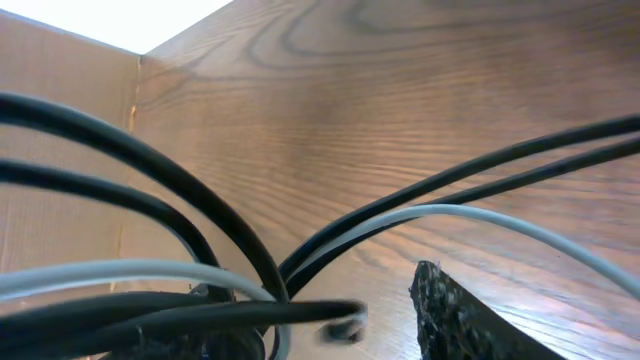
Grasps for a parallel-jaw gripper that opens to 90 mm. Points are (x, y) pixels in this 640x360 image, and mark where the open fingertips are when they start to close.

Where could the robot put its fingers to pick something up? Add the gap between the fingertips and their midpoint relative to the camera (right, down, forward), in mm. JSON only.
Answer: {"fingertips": [[415, 204], [542, 213]], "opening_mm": 86, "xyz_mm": [111, 22, 233]}

